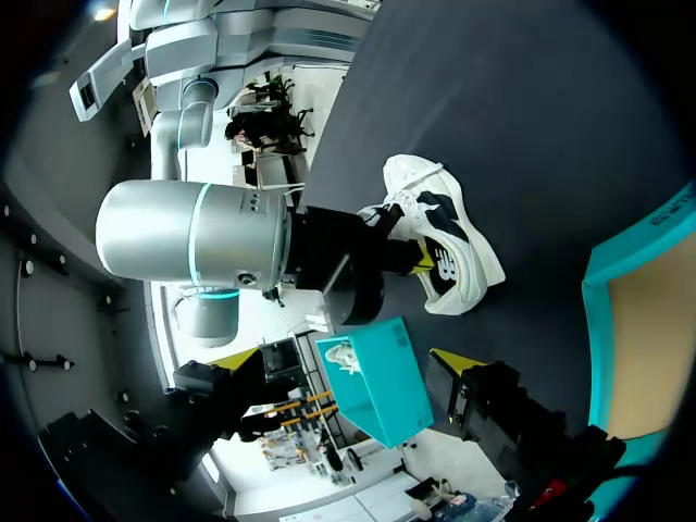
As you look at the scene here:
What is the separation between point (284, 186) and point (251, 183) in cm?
52.2

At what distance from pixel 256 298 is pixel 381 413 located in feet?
9.989

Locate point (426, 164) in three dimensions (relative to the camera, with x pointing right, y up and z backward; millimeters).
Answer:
(129, 163, -325)

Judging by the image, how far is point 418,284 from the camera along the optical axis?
453mm

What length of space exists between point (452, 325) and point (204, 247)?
399mm

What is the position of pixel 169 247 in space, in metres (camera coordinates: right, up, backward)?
(-0.138, 0.015, -0.140)

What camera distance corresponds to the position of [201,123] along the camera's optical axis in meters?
0.428

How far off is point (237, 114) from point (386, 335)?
10.648ft

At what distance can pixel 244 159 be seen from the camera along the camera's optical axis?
3294mm

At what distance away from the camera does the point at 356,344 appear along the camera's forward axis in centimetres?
46.0

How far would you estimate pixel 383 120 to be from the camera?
424mm

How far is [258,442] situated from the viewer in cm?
245.3

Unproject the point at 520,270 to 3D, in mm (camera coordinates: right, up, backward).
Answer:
(235, -5, -245)

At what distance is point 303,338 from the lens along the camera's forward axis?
10.416 feet

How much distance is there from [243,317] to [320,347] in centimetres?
263.2

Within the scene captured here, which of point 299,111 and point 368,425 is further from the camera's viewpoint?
point 299,111

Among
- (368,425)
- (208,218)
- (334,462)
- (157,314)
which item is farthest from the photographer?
(157,314)

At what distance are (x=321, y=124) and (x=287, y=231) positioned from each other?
2959 millimetres

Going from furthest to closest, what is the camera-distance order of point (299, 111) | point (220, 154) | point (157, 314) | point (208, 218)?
point (220, 154) > point (299, 111) > point (157, 314) > point (208, 218)

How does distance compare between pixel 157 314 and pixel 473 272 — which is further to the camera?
pixel 157 314

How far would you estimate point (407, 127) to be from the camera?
37.2cm

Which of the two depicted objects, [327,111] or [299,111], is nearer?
[327,111]

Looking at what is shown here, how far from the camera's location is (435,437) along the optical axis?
1606 millimetres
